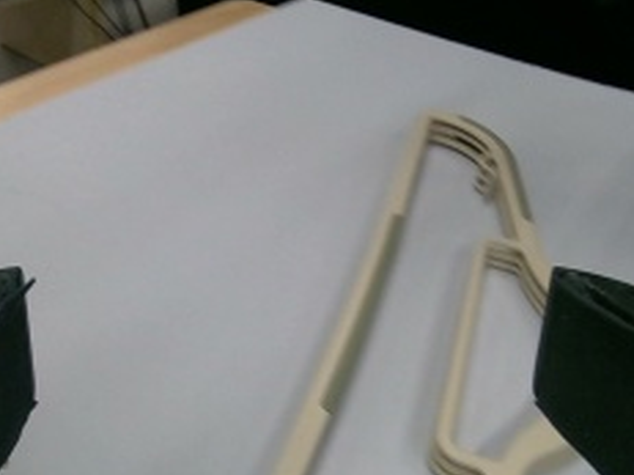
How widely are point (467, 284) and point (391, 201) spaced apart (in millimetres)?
77

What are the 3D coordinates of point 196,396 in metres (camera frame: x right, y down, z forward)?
(-0.057, 0.075, 0.273)

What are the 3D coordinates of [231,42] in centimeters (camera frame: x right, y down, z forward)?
(-8.6, -19.3, 59.2)

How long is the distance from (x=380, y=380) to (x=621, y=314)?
21.8 cm

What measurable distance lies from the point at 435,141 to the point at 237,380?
0.879ft

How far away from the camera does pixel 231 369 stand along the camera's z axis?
0.943ft

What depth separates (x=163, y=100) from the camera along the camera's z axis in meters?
0.494

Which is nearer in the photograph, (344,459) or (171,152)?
(344,459)

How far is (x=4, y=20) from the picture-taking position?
1884 mm

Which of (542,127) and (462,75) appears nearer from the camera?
(542,127)

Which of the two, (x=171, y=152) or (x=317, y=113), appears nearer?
(x=171, y=152)

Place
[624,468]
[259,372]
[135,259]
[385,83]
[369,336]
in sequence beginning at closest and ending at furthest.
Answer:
[624,468], [259,372], [369,336], [135,259], [385,83]

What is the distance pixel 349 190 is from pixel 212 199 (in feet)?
0.305

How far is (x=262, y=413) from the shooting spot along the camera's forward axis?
27.0 centimetres

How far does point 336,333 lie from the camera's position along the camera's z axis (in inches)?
11.92

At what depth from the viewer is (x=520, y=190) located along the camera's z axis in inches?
16.64

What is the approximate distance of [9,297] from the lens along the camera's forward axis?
3.11 inches

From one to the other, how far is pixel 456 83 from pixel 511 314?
10.99 inches

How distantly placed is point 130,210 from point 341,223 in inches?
5.37

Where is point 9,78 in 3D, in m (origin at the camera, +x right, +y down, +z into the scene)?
(-0.964, -0.505, 1.762)

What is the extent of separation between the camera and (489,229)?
0.396 m

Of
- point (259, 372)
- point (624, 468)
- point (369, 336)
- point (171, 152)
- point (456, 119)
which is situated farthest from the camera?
point (456, 119)

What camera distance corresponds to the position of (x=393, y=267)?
35.7 centimetres
